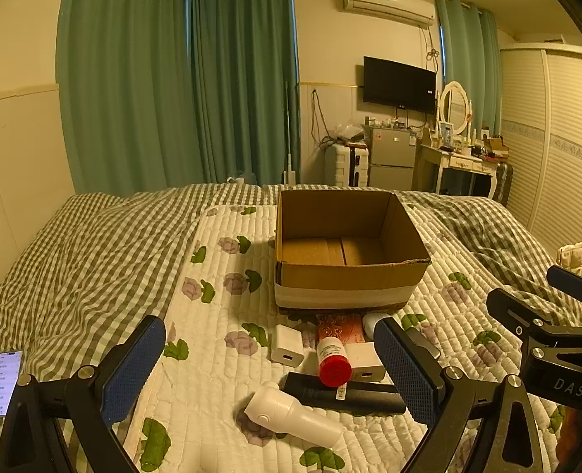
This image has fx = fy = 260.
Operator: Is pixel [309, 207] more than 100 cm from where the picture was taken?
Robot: No
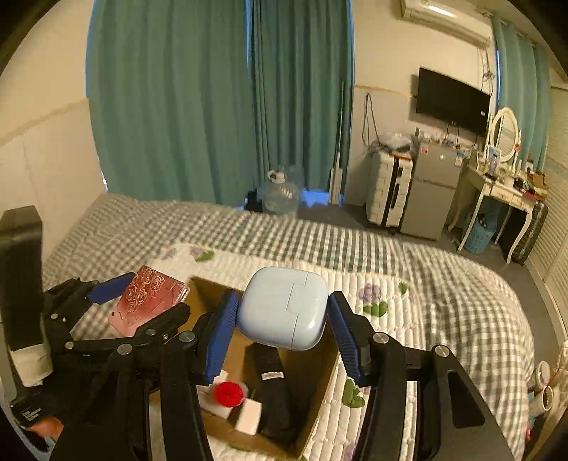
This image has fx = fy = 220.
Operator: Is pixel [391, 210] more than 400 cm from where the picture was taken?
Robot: No
